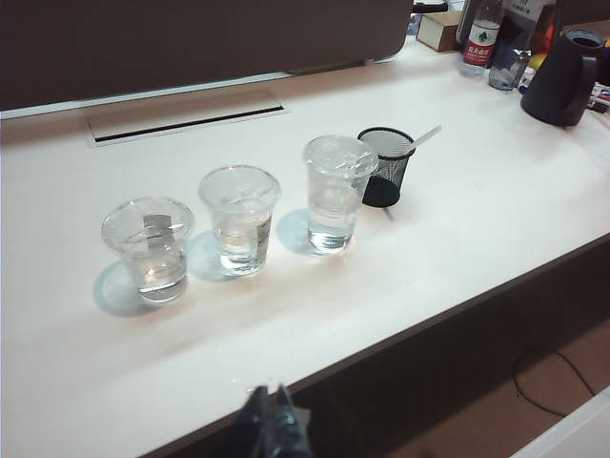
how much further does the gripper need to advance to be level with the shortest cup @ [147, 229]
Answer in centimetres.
35.5 cm.
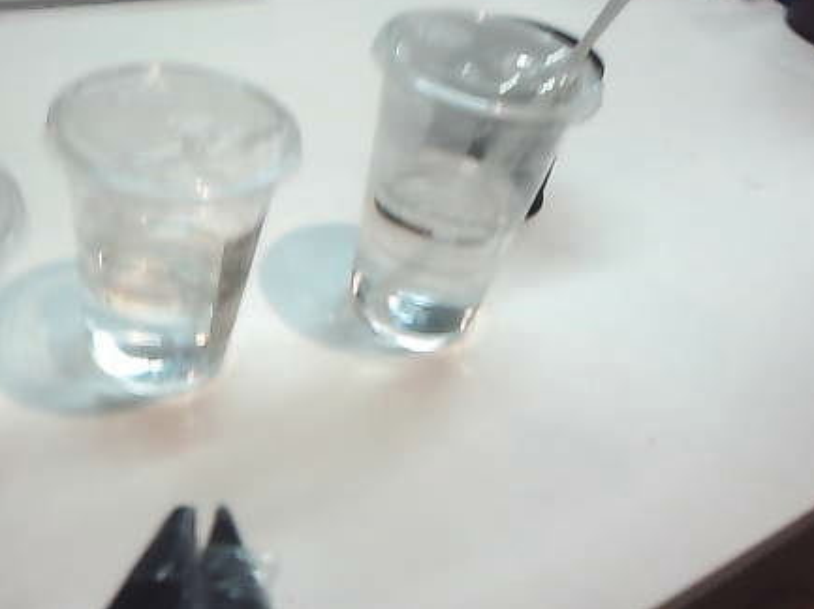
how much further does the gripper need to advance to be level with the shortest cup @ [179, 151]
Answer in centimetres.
21.5 cm.
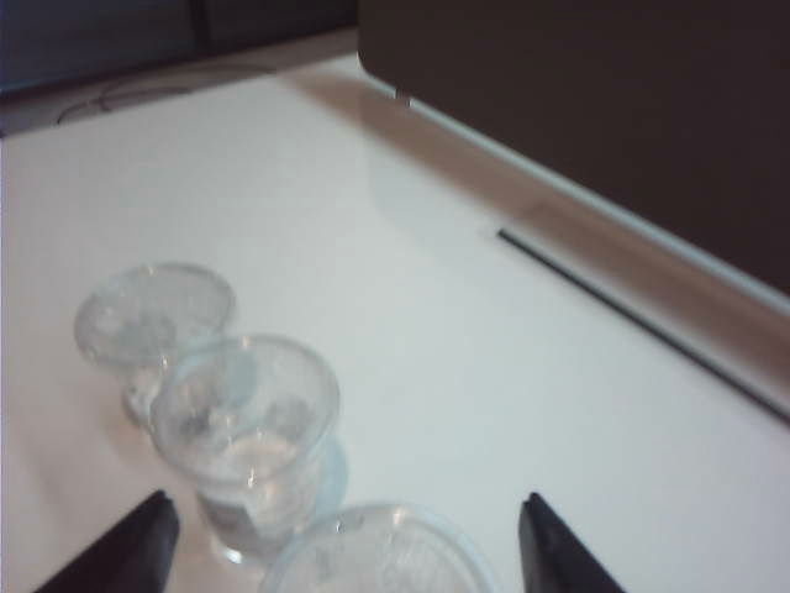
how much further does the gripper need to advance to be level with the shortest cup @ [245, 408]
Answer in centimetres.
14.8 cm.
